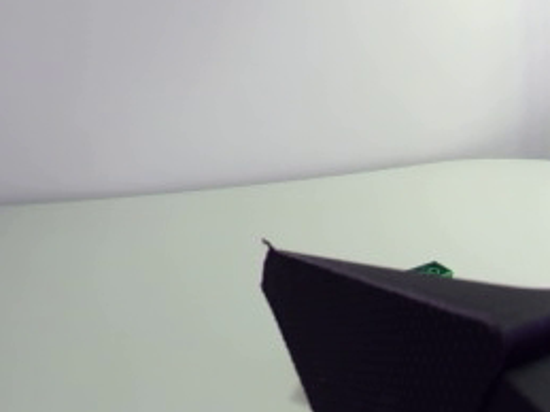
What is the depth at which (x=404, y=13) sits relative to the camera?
88.8cm

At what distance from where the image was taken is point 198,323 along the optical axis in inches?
17.15

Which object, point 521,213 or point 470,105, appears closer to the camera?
point 521,213

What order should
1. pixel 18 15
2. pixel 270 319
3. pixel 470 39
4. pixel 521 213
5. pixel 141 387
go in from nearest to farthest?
1. pixel 141 387
2. pixel 270 319
3. pixel 18 15
4. pixel 521 213
5. pixel 470 39

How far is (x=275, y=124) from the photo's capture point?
33.41 inches

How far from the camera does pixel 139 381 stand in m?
0.349

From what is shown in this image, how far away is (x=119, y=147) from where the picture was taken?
755 millimetres

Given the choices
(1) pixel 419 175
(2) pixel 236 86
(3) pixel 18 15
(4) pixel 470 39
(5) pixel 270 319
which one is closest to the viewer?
(5) pixel 270 319

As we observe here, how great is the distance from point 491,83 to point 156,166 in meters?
0.793

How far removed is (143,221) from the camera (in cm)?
66.7

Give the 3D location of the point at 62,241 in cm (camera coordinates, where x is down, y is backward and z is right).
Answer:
(5.0, -58.4, -27.2)

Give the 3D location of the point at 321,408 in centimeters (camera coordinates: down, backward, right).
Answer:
(3.9, -8.9, 1.1)

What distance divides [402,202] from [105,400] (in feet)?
1.840

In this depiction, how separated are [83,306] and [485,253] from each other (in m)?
0.476

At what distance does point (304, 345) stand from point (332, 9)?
0.823 metres

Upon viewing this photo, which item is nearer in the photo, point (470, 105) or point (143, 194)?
point (143, 194)

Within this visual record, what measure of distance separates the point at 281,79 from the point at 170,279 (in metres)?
0.450

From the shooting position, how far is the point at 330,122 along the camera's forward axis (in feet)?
2.925

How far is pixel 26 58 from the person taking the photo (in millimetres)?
648

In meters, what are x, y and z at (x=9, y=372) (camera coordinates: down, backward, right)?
(0.142, -0.329, -0.199)

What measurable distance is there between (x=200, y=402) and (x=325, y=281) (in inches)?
11.11

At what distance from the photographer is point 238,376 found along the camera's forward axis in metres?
0.366

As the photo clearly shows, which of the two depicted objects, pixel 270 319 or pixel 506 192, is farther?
pixel 506 192
